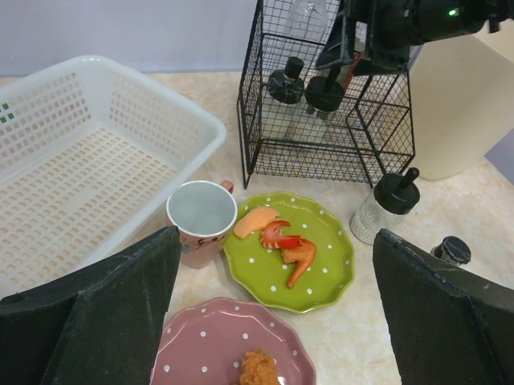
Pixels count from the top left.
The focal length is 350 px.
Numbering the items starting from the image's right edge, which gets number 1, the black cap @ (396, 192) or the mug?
the black cap

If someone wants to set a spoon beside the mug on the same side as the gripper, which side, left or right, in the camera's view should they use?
right

